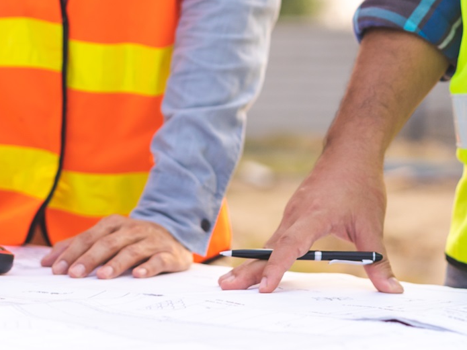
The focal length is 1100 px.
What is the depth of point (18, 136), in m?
1.208
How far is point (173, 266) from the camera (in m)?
1.104
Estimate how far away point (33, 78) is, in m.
1.195
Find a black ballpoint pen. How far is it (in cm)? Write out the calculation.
Location: (312, 256)
Opposite edges: (220, 253), (381, 257)
Size in pixels = √((381 − 220)² + (257 − 253)²) = 161 px
Real size ≈ 14.4 cm
Depth = focal length × real size / size in pixels = 1100 × 14.4 / 161 = 98.4 cm
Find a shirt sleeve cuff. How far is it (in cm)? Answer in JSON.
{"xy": [415, 3], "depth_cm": 109.6}
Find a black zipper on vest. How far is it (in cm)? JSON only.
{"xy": [41, 209], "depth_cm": 121.0}
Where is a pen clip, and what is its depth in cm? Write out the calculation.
Location: (352, 262)
Opposite edges: (329, 261), (372, 262)
Size in pixels = √((372 − 329)² + (262 − 261)²) = 43 px
Real size ≈ 3.9 cm
Depth = focal length × real size / size in pixels = 1100 × 3.9 / 43 = 99.8 cm
